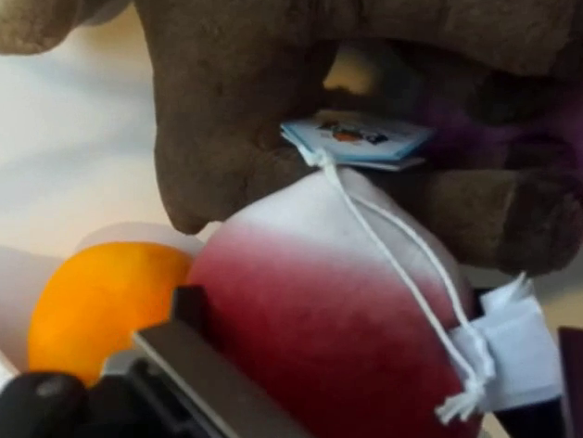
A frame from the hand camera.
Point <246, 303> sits 6 inches from the camera.
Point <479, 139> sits 8 inches from the camera.
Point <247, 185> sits 7 inches from the camera.
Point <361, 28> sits 7 inches from the camera.
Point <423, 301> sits 6 inches from the camera.
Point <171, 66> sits 7 inches from the camera.
